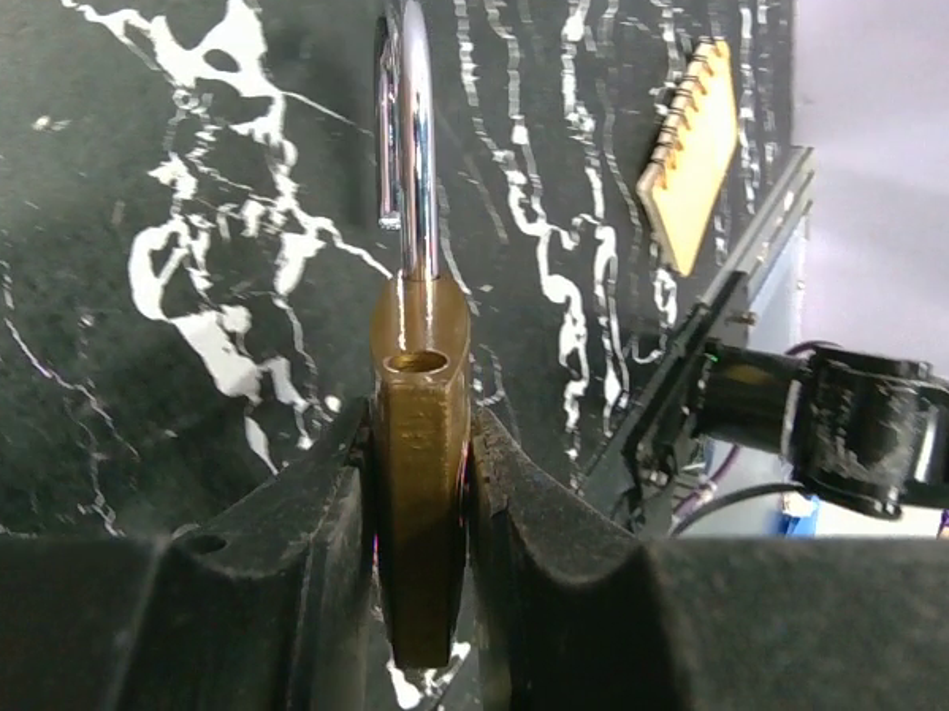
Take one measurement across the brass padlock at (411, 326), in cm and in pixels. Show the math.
True span: about 1.7 cm
Edge pixels: (371, 326), (469, 326)
Apparent span = 469 - 371 = 98 px
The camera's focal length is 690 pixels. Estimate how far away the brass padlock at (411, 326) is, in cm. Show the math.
Depth = focal length * true span / apparent span = 690 * 1.7 / 98 = 12.0 cm
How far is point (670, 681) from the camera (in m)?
0.037
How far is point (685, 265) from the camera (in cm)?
38.9
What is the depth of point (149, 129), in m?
0.143
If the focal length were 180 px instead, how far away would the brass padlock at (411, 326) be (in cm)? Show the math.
Depth = focal length * true span / apparent span = 180 * 1.7 / 98 = 3.1 cm
